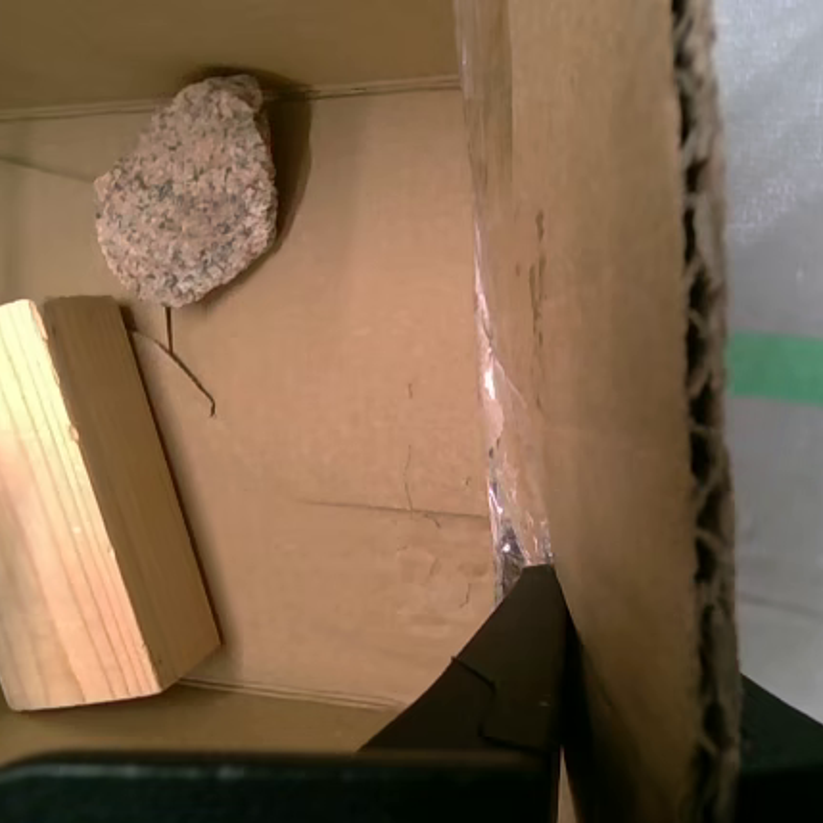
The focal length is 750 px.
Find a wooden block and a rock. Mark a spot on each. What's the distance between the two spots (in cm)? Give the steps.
Wooden block: at (50, 499), depth ≈ 21.5 cm
Rock: at (187, 187), depth ≈ 20.8 cm
Gap in the image plane ≈ 9.8 cm
Depth gap = 21.5 - 20.8 = 0.7 cm
Distance = sqrt(gap in the image plane^2 + depth gap^2) = sqrt(9.8^2 + 0.7^2) = 9.8 cm
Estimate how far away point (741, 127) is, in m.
0.20
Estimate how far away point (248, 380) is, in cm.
23.4
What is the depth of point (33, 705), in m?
0.23
